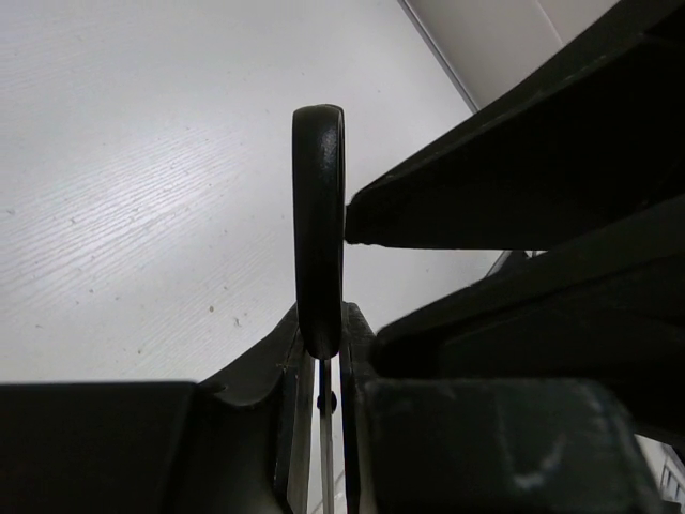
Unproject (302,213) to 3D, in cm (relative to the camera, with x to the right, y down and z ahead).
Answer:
(-1.0, -1.1, 9.3)

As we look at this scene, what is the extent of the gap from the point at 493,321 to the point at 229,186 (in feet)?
1.316

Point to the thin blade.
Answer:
(326, 451)

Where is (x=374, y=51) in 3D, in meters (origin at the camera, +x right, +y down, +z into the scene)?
(0.042, -0.314, 0.620)

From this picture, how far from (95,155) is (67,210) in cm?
5.7

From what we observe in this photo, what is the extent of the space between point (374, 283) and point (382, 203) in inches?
16.23

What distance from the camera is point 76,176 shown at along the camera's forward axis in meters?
0.353

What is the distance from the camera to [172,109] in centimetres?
41.9

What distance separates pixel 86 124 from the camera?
0.369 m

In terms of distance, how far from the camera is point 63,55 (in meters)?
0.375

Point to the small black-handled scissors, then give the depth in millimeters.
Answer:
(319, 226), 93 millimeters

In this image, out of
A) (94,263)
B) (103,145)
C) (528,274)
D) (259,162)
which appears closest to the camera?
(528,274)

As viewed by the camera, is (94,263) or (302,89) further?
(302,89)

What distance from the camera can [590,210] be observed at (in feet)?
0.317

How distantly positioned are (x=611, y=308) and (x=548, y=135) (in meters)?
0.038

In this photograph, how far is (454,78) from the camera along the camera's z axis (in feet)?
2.392

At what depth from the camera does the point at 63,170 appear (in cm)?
34.9

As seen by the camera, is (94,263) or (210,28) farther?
(210,28)

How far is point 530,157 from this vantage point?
0.085m
